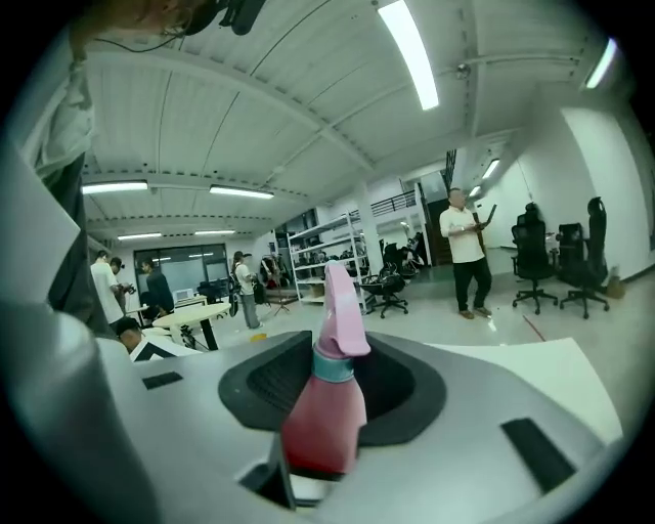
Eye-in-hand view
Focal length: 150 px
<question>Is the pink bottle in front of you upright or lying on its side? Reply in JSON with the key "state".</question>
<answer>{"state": "upright"}</answer>
<question>Please tell me the depth of the spot at pixel x=199, y=231 as seen from the camera. Round it.</question>
<answer>3.7 meters.</answer>
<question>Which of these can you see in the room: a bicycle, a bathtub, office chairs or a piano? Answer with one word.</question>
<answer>Chairs</answer>
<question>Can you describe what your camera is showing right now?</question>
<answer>A pink bottle with a spray-style top stands close to the gripper, with a large white room of people, office chairs and shelves behind it.</answer>
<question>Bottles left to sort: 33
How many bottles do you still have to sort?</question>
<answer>33 bottles</answer>
<question>How far from the camera would you say the person seen at x=467, y=251 is? Round it.</question>
<answer>1.6 meters.</answer>
